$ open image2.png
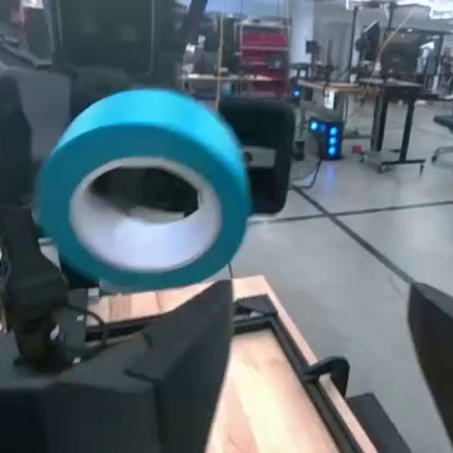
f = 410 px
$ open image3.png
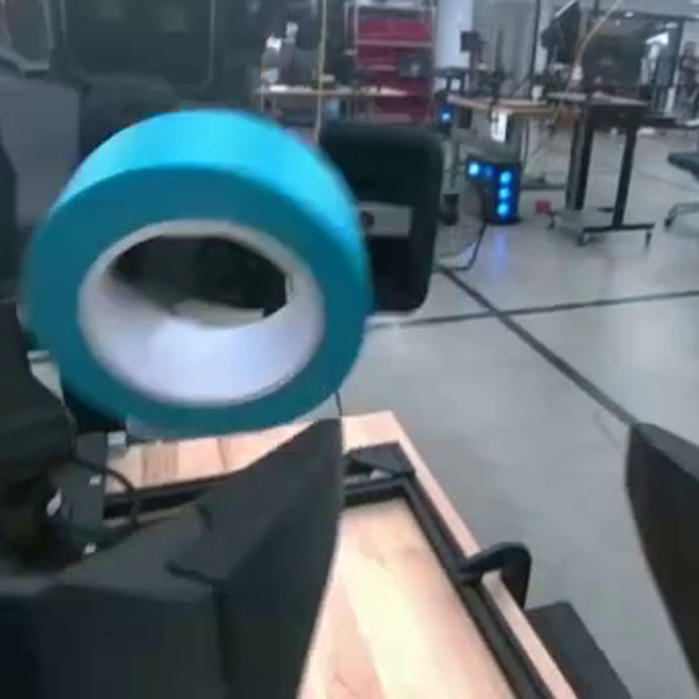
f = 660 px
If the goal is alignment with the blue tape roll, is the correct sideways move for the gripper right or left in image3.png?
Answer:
Left
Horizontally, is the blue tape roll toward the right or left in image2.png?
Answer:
Left
